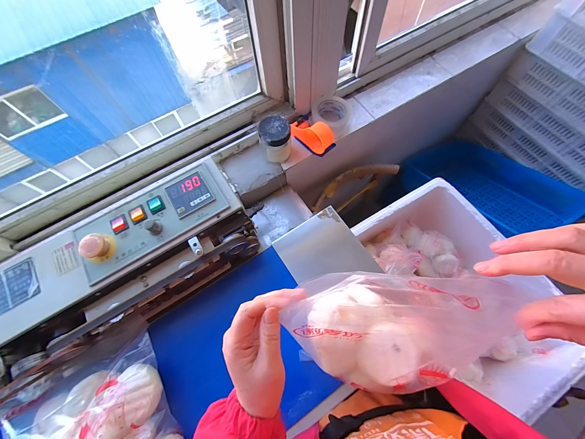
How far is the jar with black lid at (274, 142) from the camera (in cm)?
66.9
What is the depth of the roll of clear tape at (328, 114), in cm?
73.2
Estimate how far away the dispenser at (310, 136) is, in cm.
68.9
